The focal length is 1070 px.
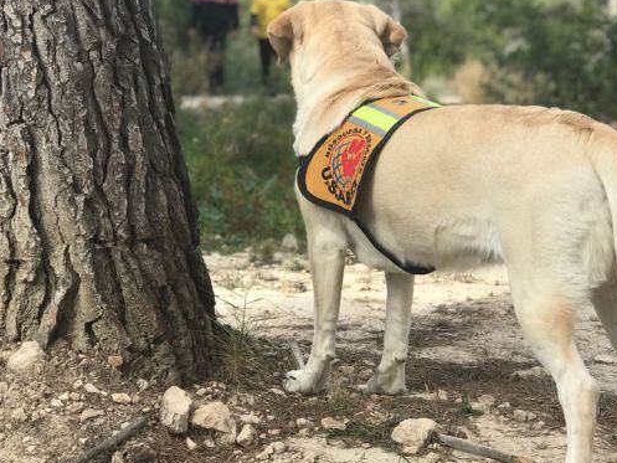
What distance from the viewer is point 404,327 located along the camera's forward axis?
4.76 m

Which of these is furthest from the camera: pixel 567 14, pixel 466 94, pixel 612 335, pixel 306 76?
pixel 567 14

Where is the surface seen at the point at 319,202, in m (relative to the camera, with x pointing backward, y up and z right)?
(-4.54, 0.12, 0.05)

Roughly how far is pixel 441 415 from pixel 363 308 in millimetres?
1847

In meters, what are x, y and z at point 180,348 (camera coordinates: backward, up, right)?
(-4.46, -0.49, -0.53)

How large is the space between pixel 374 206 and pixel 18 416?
63.3 inches

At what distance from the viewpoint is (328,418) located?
438cm

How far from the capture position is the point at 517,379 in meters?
4.97

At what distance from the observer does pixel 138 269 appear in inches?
169

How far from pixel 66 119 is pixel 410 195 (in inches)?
53.5

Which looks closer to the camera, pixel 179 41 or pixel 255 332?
pixel 255 332

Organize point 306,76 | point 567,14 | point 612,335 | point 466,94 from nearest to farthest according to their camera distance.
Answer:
point 612,335 → point 306,76 → point 466,94 → point 567,14

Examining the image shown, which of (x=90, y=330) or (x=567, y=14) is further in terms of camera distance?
(x=567, y=14)

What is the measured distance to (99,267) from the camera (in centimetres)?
423

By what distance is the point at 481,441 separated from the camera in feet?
13.8

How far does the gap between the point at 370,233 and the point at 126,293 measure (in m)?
1.03

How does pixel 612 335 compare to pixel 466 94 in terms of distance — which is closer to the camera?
pixel 612 335

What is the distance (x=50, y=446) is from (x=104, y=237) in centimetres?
84

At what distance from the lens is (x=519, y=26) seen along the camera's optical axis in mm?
18218

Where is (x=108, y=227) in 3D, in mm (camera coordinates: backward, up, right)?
(-4224, 15, -787)

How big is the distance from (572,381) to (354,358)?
167 centimetres

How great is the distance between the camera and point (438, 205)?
4079 mm

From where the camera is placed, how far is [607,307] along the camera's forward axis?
4128 millimetres
